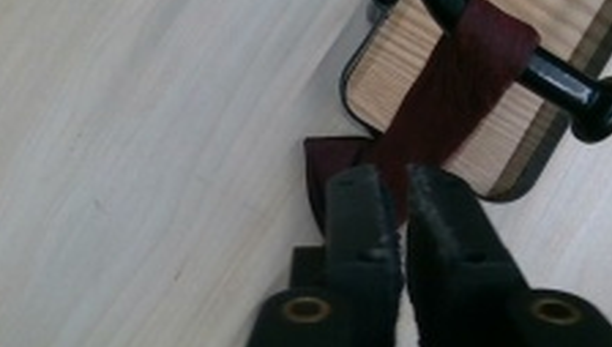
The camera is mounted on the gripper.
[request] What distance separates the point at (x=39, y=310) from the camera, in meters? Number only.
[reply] 0.296
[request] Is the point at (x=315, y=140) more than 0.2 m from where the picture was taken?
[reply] Yes
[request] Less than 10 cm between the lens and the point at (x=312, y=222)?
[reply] No
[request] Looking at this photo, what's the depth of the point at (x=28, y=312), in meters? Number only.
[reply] 0.296
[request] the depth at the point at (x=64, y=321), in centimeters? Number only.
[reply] 29.5
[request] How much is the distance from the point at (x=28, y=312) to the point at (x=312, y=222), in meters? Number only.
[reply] 0.146
